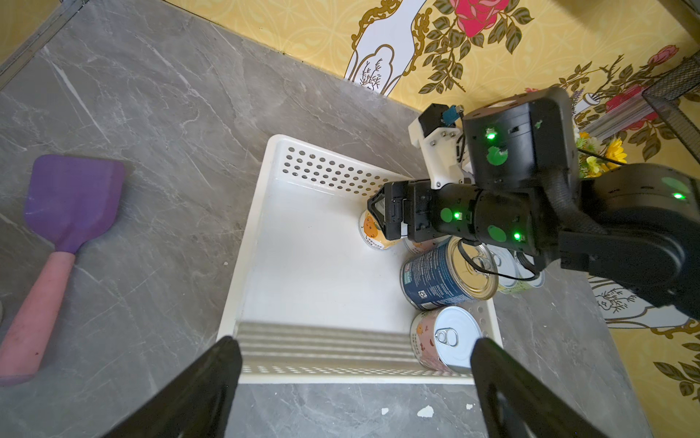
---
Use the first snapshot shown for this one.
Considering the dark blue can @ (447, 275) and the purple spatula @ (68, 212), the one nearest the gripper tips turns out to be the dark blue can.
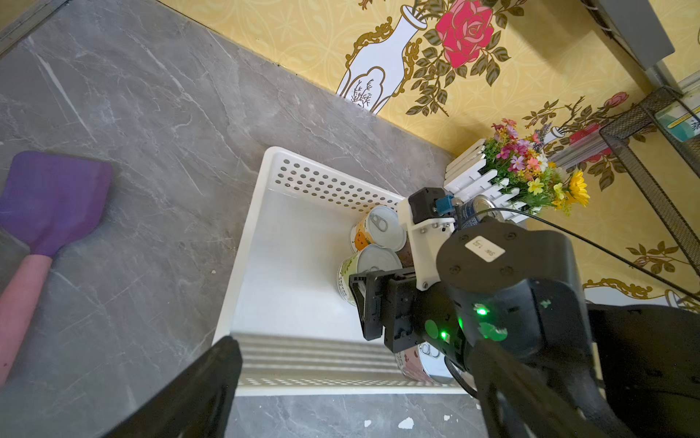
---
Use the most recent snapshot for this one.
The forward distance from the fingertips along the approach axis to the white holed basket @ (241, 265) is 5.2 inches.
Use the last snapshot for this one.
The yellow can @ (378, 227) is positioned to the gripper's right.
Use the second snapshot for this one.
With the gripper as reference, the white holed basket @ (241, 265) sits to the left.
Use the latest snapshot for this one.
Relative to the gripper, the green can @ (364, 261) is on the right.
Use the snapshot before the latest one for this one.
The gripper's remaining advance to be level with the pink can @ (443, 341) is 5.8 inches.
